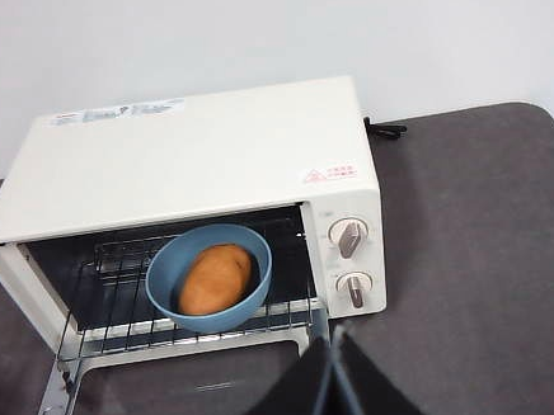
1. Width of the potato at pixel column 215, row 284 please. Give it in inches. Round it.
2 inches
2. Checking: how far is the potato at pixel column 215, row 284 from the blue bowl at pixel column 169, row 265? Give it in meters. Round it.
0.07 meters
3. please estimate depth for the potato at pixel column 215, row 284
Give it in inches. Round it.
21 inches
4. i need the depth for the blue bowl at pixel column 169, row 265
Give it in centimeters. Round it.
58 centimeters
